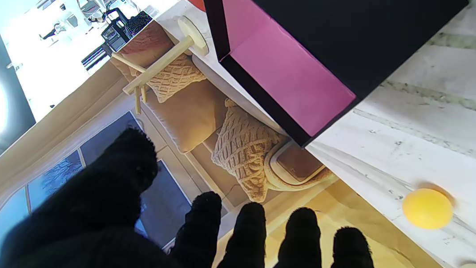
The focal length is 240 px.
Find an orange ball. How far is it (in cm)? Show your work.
Location: (426, 208)
Edge pixels: (425, 229), (429, 188)
Size in the image = √((429 − 425)² + (229 − 188)²) = 41 px
True size ≈ 4.1 cm
Distance from the camera = focal length × true size ÷ size in the image = 240 × 4.1 ÷ 41 = 24.0 cm
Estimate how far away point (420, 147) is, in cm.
21.7
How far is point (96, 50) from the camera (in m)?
3.004
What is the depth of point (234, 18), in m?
0.214
